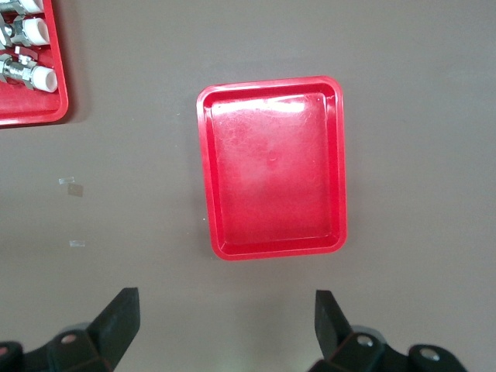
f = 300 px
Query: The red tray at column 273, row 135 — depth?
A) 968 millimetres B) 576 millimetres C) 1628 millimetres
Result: B) 576 millimetres
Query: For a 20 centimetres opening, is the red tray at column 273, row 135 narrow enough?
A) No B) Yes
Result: A) No
